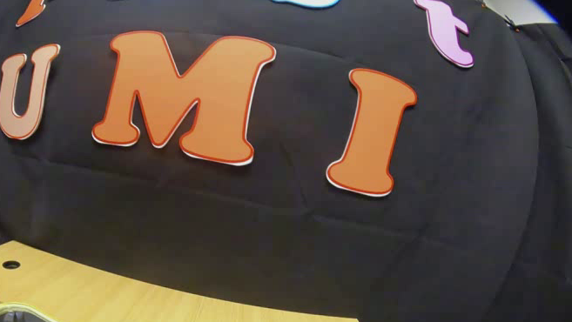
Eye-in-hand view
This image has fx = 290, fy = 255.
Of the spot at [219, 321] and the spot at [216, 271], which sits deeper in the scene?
I'd go with the spot at [216, 271].
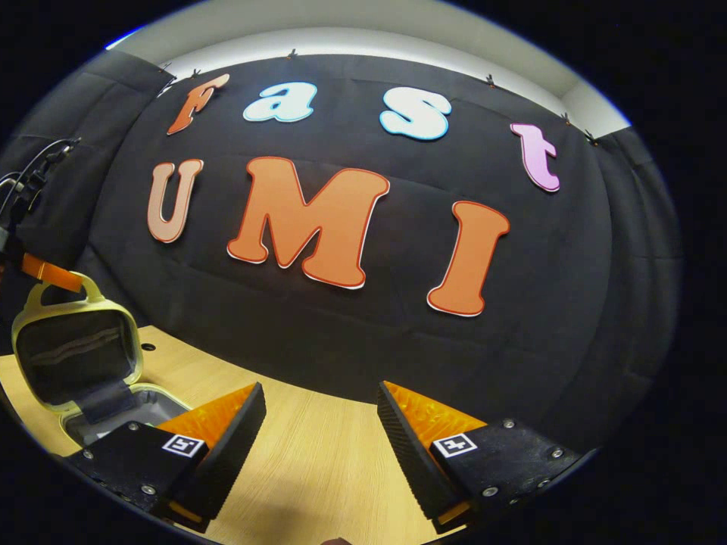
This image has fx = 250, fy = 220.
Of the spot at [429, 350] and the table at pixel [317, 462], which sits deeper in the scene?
I'd go with the spot at [429, 350].
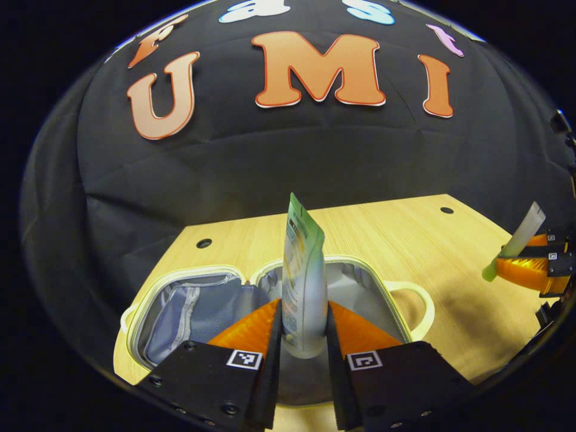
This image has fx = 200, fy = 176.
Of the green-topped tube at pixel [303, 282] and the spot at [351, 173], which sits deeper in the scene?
I'd go with the spot at [351, 173].
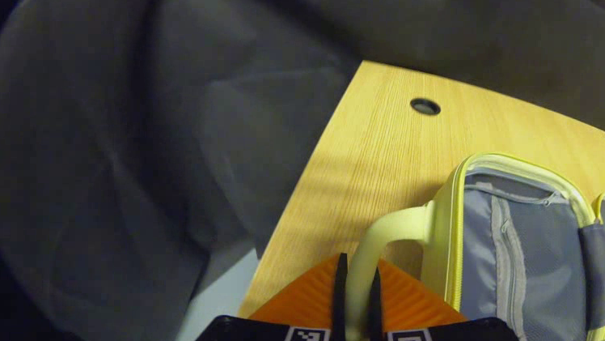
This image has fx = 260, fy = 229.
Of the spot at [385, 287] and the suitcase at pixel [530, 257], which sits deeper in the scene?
I'd go with the suitcase at pixel [530, 257].
